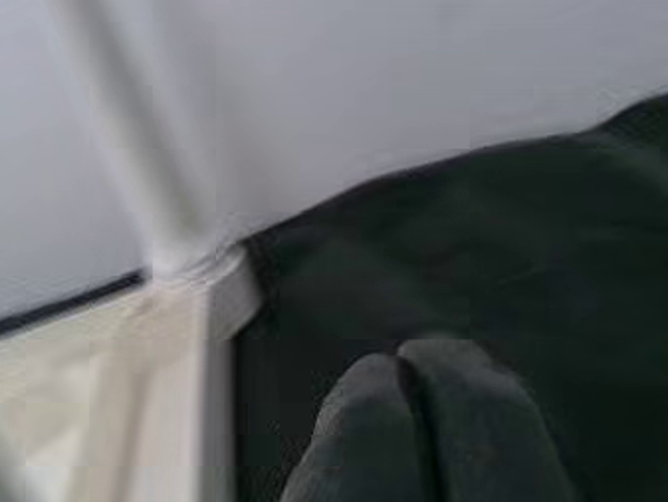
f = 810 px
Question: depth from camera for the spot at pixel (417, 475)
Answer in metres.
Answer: approx. 0.065 metres

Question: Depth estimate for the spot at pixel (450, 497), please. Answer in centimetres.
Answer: approx. 6.3 centimetres

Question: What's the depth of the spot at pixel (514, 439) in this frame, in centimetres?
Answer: approx. 6.8 centimetres

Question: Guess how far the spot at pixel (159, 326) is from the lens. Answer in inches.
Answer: approx. 15.1 inches

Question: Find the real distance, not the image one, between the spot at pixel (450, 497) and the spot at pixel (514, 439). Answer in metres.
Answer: approx. 0.008 metres

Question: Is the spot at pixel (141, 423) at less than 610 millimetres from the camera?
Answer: yes

